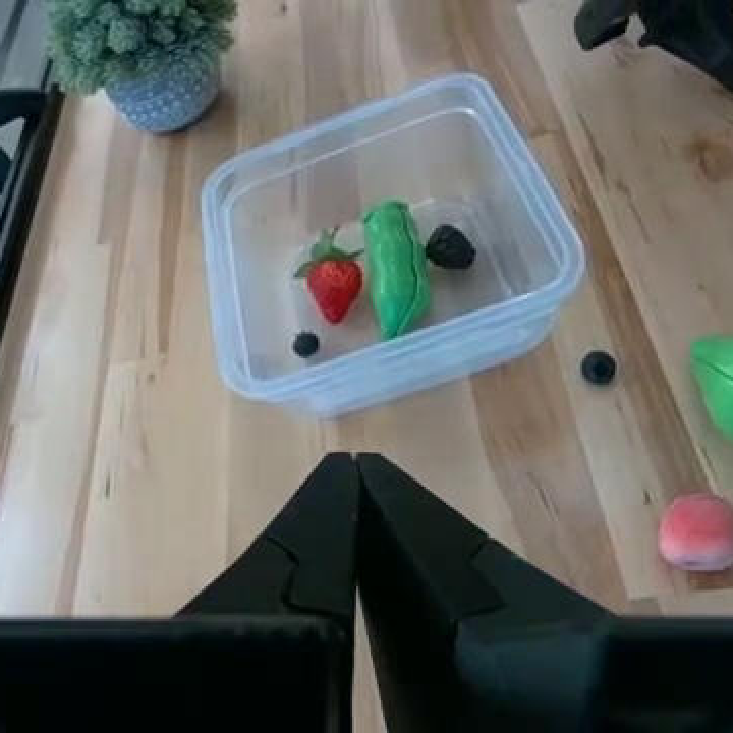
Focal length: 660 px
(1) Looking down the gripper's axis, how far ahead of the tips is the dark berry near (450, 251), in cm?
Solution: approx. 26.4 cm
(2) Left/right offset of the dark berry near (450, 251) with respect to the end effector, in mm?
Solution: 69 mm right
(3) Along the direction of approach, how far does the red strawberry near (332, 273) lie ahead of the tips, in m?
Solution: approx. 0.267 m
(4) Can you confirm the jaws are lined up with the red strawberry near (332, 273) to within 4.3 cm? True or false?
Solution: true
